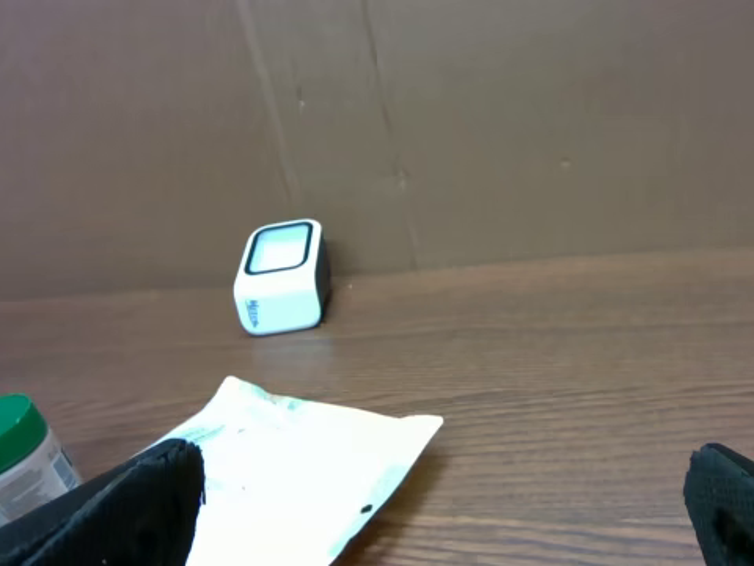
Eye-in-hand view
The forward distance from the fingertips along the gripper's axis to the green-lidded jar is 166 mm.
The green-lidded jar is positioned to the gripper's left.
